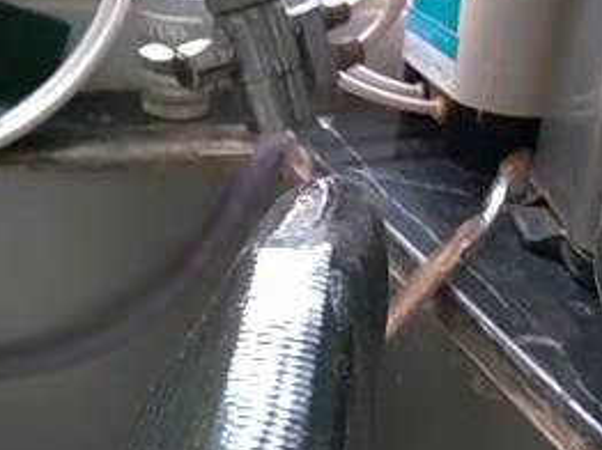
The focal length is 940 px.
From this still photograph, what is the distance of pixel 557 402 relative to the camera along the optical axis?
260 mm

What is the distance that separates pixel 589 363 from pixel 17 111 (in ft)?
0.86

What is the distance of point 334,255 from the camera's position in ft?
0.26

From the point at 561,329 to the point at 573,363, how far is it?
20 millimetres

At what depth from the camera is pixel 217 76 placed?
0.29 metres

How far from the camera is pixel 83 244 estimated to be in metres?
0.44

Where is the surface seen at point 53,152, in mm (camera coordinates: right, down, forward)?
(-106, -33, 414)

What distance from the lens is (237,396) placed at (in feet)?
0.21

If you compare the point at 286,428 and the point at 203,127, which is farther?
the point at 203,127

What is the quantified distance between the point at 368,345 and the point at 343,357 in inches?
0.44

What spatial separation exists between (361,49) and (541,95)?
0.311ft

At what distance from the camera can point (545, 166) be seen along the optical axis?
36.0cm

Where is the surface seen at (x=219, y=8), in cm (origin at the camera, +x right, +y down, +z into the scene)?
(-2.5, -6.8, 28.4)

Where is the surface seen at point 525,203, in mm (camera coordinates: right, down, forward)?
(92, -9, 369)

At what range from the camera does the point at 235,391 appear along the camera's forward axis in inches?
2.53

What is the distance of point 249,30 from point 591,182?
0.13m

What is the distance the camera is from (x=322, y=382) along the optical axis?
65mm

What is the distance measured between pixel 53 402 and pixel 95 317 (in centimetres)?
4.7

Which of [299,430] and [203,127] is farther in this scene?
[203,127]

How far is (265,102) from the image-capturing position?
0.971ft
